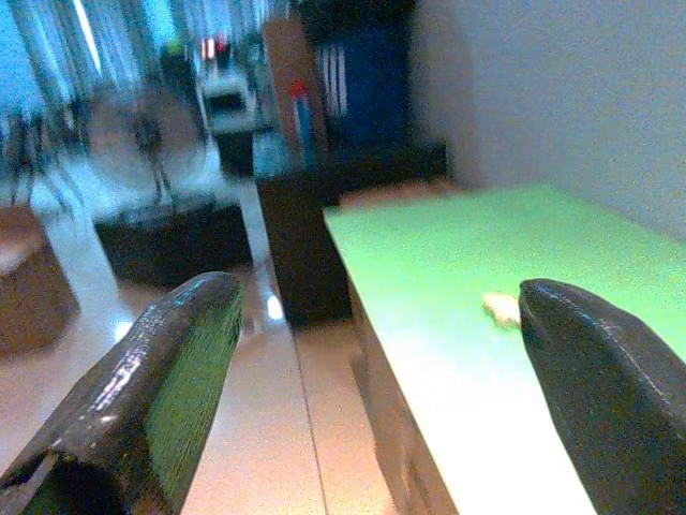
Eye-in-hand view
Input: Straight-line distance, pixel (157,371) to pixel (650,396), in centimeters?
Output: 7.1 centimeters
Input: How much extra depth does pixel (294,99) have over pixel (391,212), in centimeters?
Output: 54.1 centimeters
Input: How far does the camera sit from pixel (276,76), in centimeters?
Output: 132.7 centimeters
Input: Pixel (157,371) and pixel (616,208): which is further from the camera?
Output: pixel (616,208)
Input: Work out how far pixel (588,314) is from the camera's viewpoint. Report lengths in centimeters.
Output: 7.5 centimeters
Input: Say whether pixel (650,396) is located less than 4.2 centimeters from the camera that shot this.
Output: no
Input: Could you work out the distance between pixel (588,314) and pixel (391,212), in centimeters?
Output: 72.4 centimeters
